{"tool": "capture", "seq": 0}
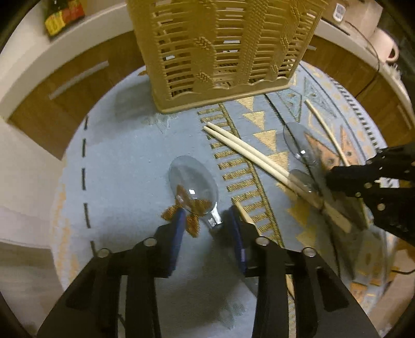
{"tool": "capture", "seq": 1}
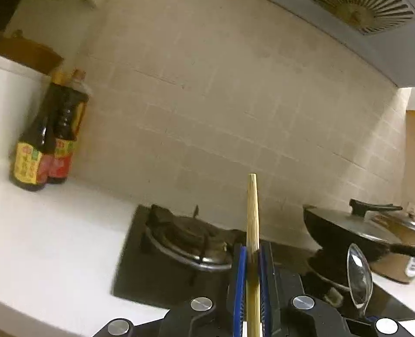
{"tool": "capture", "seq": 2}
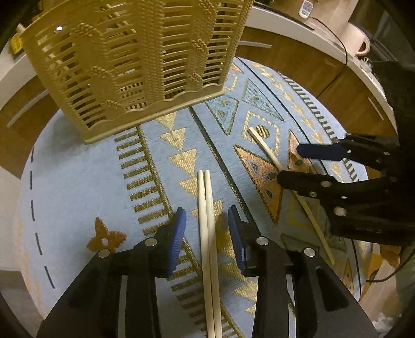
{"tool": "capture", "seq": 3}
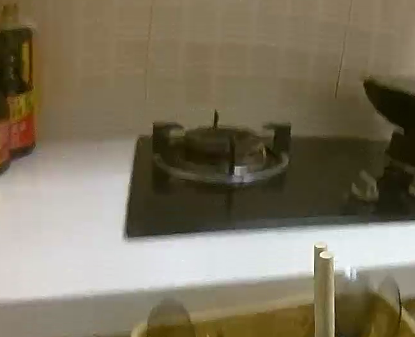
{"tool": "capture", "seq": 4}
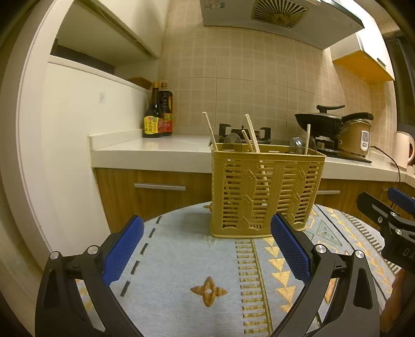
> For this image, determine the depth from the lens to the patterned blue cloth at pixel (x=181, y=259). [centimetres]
20.5cm
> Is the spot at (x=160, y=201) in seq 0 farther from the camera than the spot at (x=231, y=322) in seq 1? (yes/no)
yes
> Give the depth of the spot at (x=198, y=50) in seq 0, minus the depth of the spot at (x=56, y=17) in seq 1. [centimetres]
-55.0cm
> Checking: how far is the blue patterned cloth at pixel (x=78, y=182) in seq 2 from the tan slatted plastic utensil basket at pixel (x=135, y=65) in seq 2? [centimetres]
12.3cm
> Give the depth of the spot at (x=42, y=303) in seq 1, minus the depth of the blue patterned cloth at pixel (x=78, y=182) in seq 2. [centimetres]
11.7cm
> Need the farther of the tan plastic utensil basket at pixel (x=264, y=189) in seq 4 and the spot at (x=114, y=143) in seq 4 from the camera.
the spot at (x=114, y=143) in seq 4
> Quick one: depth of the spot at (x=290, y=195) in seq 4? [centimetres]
22.2cm
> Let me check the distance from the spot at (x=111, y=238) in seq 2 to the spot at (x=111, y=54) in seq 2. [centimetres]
14.6cm
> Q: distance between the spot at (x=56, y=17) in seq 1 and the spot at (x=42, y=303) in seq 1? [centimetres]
80.4cm
